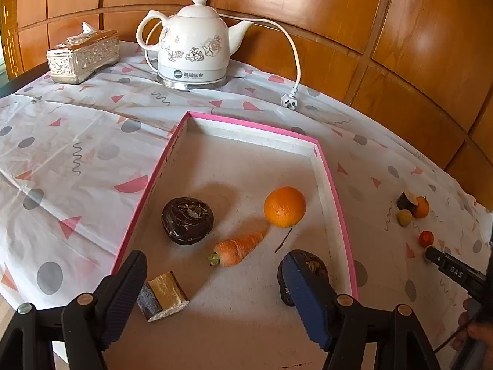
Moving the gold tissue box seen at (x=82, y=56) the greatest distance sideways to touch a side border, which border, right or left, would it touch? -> right
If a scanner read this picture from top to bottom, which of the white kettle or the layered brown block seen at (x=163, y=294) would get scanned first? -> the white kettle
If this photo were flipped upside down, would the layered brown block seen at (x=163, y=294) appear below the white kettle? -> no
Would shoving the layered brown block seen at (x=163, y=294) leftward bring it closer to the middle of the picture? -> no
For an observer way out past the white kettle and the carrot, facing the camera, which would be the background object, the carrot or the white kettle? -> the carrot
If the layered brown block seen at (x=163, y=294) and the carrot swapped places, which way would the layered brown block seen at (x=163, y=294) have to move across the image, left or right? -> right
